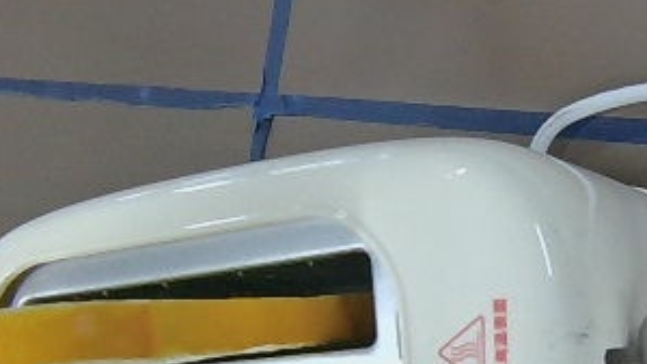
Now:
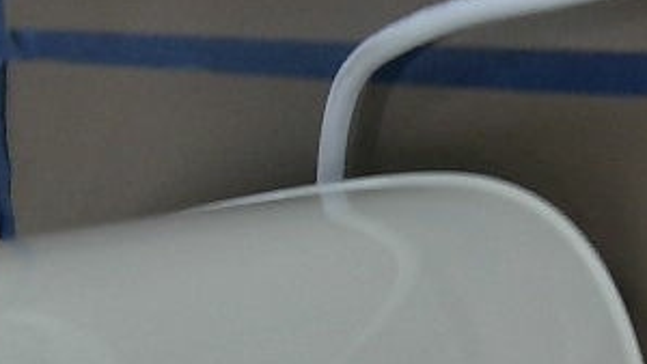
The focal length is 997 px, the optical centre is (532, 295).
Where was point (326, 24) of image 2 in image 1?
[525, 102]
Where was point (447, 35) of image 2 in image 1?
[612, 110]
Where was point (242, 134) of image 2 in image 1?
hidden
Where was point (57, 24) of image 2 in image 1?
[321, 92]
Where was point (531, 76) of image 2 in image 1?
out of view
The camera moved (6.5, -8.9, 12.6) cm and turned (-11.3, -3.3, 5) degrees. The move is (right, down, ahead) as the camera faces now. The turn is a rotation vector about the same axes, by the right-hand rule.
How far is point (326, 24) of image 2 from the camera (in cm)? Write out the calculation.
In image 1: (525, 102)
Lens distortion: small
Corrected for the turn = (525, 102) rotated by (11.3, 3.3, -5) degrees = (557, -114)
Disparity in x = 557 - 326 = 231 px
Pixels from centre = 557 - 532 = 25 px
Depth = (focal length * move right - pixels from centre * move ahead) / disparity = (997 * 6.5 - 25 * 12.6) / 231 = (6480.5 - 315) / 231 = 6165.5 / 231 = 26.7 cm
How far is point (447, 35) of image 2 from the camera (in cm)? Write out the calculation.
In image 1: (612, 110)
Lens distortion: small
Corrected for the turn = (612, 110) rotated by (11.3, 3.3, -5) degrees = (650, -115)
Disparity in x = 650 - 447 = 203 px
Pixels from centre = 650 - 532 = 118 px
Depth = (focal length * move right - pixels from centre * move ahead) / disparity = (997 * 6.5 - 118 * 12.6) / 203 = (6480.5 - 1486.8) / 203 = 4993.7 / 203 = 24.6 cm
